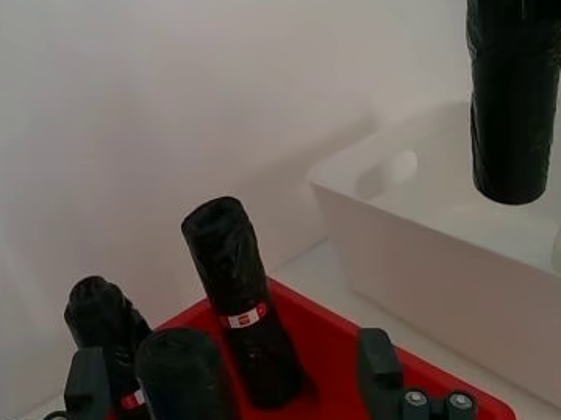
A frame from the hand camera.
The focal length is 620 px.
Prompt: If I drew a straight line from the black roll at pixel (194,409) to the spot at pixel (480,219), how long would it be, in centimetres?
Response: Just about 43.2 cm.

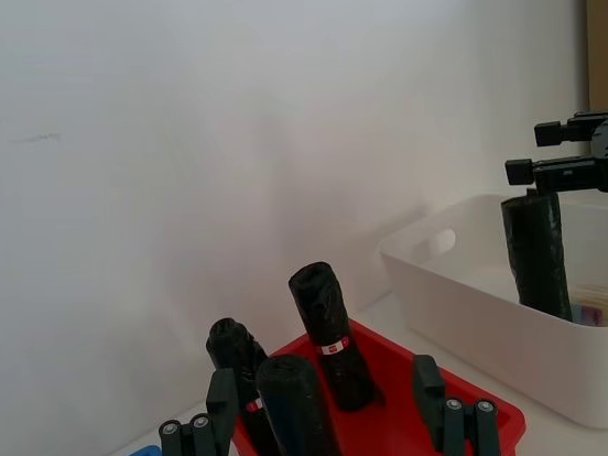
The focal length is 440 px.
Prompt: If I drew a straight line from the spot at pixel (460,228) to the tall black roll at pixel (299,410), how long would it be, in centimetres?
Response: Just about 41.3 cm.

